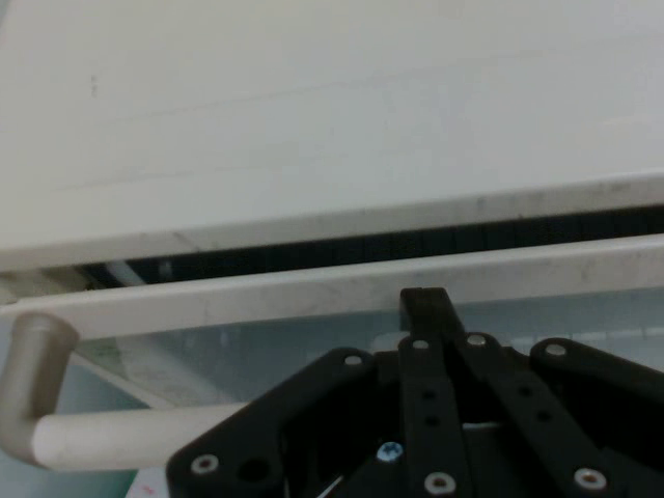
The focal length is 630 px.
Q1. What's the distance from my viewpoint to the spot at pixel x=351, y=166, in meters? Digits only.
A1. 0.194

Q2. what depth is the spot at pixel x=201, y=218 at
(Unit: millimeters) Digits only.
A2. 196

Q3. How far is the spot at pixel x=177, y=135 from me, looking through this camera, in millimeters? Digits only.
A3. 216

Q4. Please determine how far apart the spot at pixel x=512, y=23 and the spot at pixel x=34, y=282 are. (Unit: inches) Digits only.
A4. 7.7

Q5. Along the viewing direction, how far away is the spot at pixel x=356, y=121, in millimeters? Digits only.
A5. 203

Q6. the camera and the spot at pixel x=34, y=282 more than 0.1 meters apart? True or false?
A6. true

